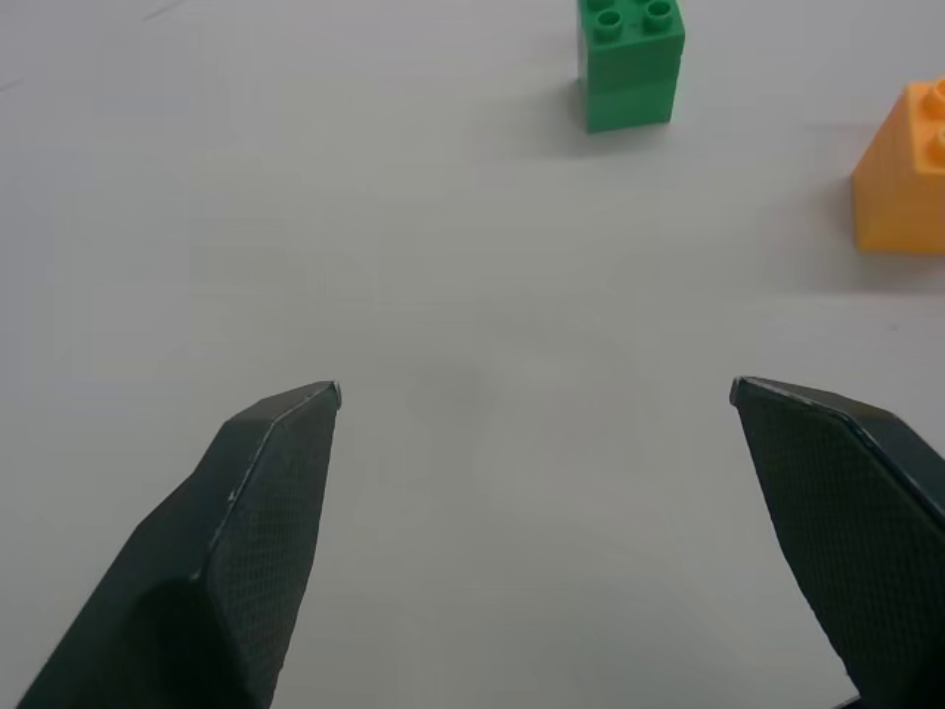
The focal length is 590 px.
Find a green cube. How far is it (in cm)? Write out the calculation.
Position in the image: (632, 61)
Endpoints: (579, 67), (679, 67)
Span in the image = 679 - 579 = 100 px
Real span ≈ 3.0 cm
Depth = focal length × real span / span in the image = 590 × 3.0 / 100 = 17.7 cm
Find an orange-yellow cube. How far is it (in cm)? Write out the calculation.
Position in the image: (902, 175)
Endpoints: (897, 98), (897, 251)
Span in the image = 251 - 98 = 153 px
Real span ≈ 4.1 cm
Depth = focal length × real span / span in the image = 590 × 4.1 / 153 = 15.8 cm
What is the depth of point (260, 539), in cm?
6.5
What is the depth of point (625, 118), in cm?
19.5
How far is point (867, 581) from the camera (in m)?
0.067
